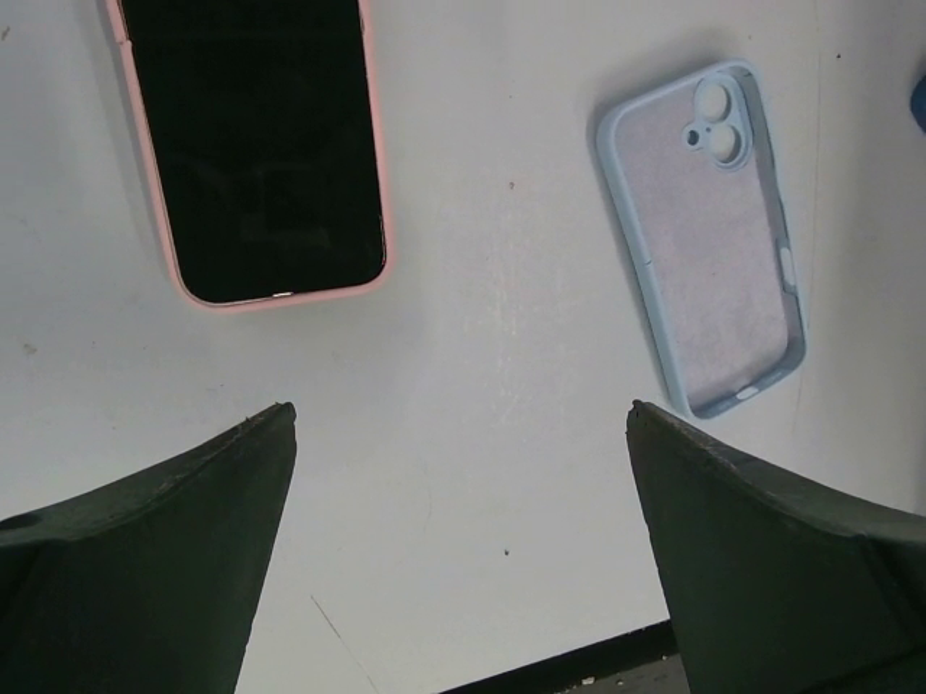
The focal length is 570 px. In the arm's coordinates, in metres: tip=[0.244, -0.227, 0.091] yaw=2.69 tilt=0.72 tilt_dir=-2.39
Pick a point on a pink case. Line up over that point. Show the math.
Pink case: at (378, 126)
Spot straight below the gripper: (400, 354)
Error right in the picture ≈ -0.008 m
Error up in the picture ≈ 0.084 m
Picture right, in the arm's axes = (cos(yaw), sin(yaw)) = (cos(2.69), sin(2.69)) = (-0.900, 0.436)
Picture up, in the arm's axes = (-sin(yaw), cos(yaw)) = (-0.436, -0.900)
Move = error right × picture right + error up × picture up = -0.008 × (-0.900, 0.436) + 0.084 × (-0.436, -0.900) = (-0.029, -0.079) m
Target = tip + move = (0.244, -0.227) + (-0.029, -0.079) = (0.215, -0.306) m
Length of the move = √((-0.029)² + (-0.079)²) = 0.084 m
Lined up before moving (within 0.02 m)? 0.084 ≥ 0.02, so no
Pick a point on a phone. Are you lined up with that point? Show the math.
Phone: at (252, 93)
Spot straight below the gripper: (400, 354)
Error right in the picture ≈ -0.048 m
Error up in the picture ≈ 0.092 m
Picture right, in the arm's axes = (cos(yaw), sin(yaw)) = (cos(2.69), sin(2.69)) = (-0.900, 0.436)
Picture up, in the arm's axes = (-sin(yaw), cos(yaw)) = (-0.436, -0.900)
Move = error right × picture right + error up × picture up = -0.048 × (-0.900, 0.436) + 0.092 × (-0.436, -0.900) = (0.003, -0.104) m
Target = tip + move = (0.244, -0.227) + (0.003, -0.104) = (0.247, -0.331) m
Length of the move = √(0.003² + (-0.104)²) = 0.104 m
Lined up (within 0.02 m)? 0.104 ≥ 0.02, so no
